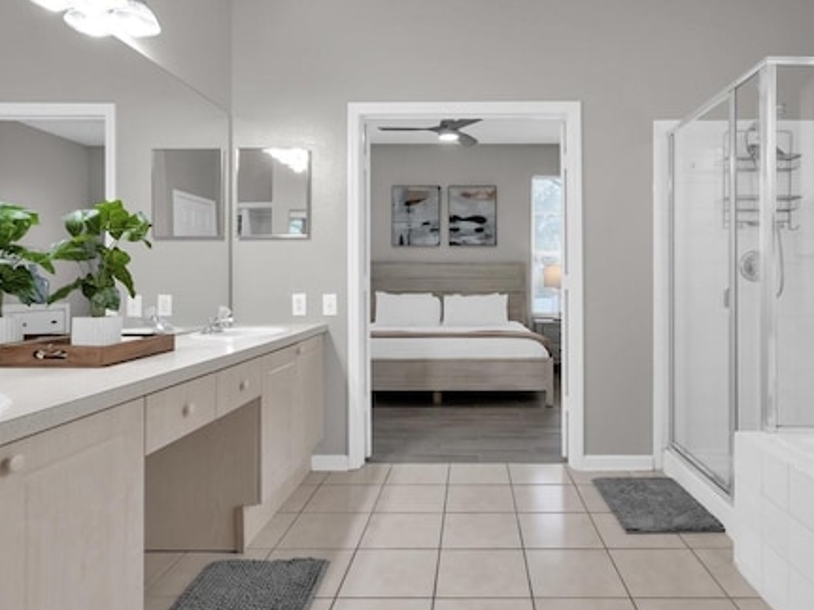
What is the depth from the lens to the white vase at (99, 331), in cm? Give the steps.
Opposite edges: (70, 331), (122, 331)
Real size across the view ≈ 14.6 cm
Size in the image = 122 - 70 = 52 px
Focal length ≈ 630 px
Distance = focal length × real size / size in the image = 630 × 14.6 / 52 = 176.9 cm
